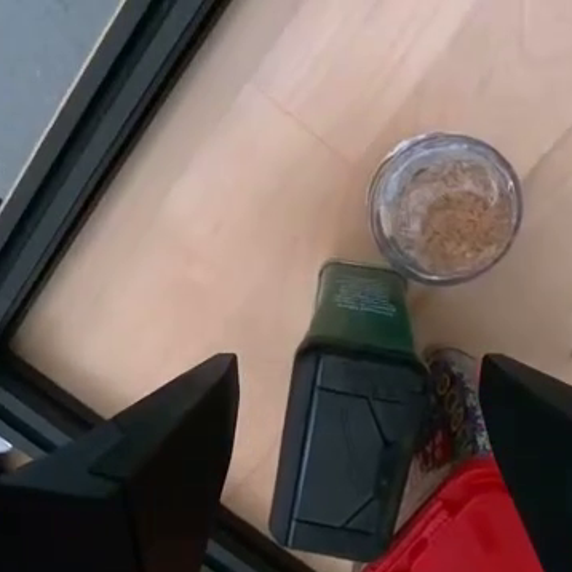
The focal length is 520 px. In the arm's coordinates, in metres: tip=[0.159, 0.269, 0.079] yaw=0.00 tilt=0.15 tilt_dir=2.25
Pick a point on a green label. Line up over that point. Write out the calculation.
Green label: at (363, 310)
Going straight down, the gripper lands at: (362, 376)
Offset right in the image ≈ 0.000 m
Offset up in the image ≈ 0.008 m
Image right, in the arm's axes = (cos(yaw), sin(yaw)) = (cos(0.00), sin(0.00)) = (1.000, 0.000)
Image up, in the arm's axes = (-sin(yaw), cos(yaw)) = (0.000, 1.000)
Move = offset right · image right + offset up · image up = 0.000 · (1.000, 0.000) + 0.008 · (0.000, 1.000) = (0.000, 0.008) m
New position = tip + move = (0.159, 0.269) + (0.000, 0.008) = (0.159, 0.277) m
Distance to move = √(0.000² + 0.008²) = 0.008 m
Lined up before the move (within 0.02 m)? 0.008 < 0.02, so yes
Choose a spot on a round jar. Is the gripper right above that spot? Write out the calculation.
Round jar: at (444, 203)
Going straight down, the gripper lands at: (362, 376)
Offset right in the image ≈ 0.019 m
Offset up in the image ≈ 0.036 m
Image right, in the arm's axes = (cos(yaw), sin(yaw)) = (cos(0.00), sin(0.00)) = (1.000, 0.000)
Image up, in the arm's axes = (-sin(yaw), cos(yaw)) = (0.000, 1.000)
Move = offset right · image right + offset up · image up = 0.019 · (1.000, 0.000) + 0.036 · (0.000, 1.000) = (0.019, 0.036) m
New position = tip + move = (0.159, 0.269) + (0.019, 0.036) = (0.178, 0.305) m
Distance to move = √(0.019² + 0.036²) = 0.041 m
Lined up (within 0.02 m)? 0.041 ≥ 0.02, so no
